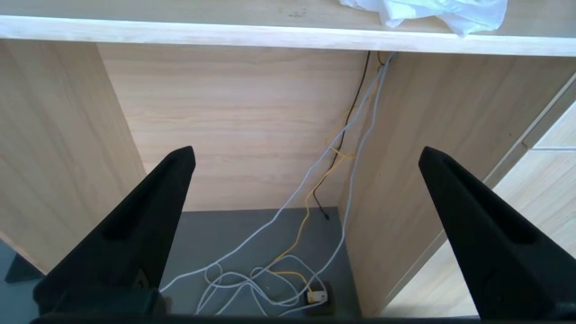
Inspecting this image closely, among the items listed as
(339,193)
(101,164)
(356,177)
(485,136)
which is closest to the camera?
(485,136)

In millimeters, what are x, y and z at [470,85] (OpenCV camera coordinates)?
(311, -144, 509)

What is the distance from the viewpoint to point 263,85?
834 mm

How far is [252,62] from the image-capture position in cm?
78.4

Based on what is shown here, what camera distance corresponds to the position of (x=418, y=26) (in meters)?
0.251

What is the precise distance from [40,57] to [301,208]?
3.066 ft

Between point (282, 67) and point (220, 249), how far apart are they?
2.253ft

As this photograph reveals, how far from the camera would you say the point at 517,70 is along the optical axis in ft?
1.377

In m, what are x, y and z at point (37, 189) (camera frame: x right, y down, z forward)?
(-0.434, 0.032, 0.524)

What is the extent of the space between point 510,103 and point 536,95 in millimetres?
40

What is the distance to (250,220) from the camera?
1198 mm

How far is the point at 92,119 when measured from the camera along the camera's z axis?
70.3 cm

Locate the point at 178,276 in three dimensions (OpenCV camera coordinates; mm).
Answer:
(-375, 367, 1042)

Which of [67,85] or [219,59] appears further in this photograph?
[219,59]

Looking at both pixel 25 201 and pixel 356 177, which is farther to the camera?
pixel 356 177

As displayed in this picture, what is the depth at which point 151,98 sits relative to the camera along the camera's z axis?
83.3 centimetres

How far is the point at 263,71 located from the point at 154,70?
0.921 feet

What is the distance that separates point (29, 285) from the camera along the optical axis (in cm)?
96.5

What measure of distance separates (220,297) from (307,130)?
0.629 m

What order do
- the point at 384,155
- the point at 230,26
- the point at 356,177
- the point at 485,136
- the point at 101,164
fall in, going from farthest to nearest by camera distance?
the point at 356,177, the point at 384,155, the point at 101,164, the point at 485,136, the point at 230,26

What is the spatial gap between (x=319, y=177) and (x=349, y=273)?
36.1 cm

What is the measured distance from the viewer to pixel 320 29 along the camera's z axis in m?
0.245

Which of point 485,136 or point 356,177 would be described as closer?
point 485,136
